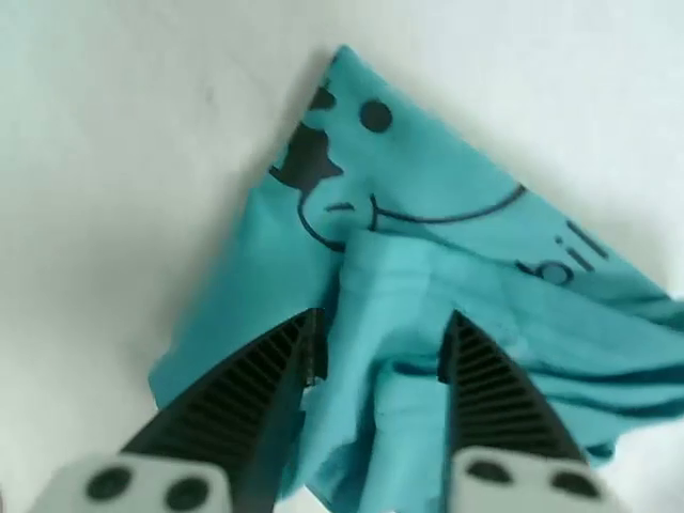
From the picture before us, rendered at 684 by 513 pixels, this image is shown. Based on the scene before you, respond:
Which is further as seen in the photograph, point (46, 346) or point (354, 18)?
point (46, 346)

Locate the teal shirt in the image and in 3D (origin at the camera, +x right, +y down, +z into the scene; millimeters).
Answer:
[428,235], at (27, -8, 171)

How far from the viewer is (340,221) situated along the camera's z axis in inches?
6.69

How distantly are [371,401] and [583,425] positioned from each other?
82 mm

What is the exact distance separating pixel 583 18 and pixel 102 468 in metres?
0.18

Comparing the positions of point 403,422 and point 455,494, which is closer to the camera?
point 455,494

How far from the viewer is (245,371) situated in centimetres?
10.4

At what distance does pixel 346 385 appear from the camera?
0.17 metres

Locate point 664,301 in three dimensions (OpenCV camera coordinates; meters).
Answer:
(0.115, 0.017, 0.178)

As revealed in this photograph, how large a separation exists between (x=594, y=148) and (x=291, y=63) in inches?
4.36

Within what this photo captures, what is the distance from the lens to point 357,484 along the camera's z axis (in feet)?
0.64

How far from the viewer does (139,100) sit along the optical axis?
17.0cm

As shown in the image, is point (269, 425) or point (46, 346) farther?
point (46, 346)

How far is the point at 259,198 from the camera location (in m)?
0.17

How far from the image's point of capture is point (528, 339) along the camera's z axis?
7.10 inches

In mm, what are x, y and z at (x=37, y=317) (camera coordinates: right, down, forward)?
(-125, 24, 192)

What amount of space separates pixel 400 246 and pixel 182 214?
0.08 meters

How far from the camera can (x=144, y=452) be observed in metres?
0.08
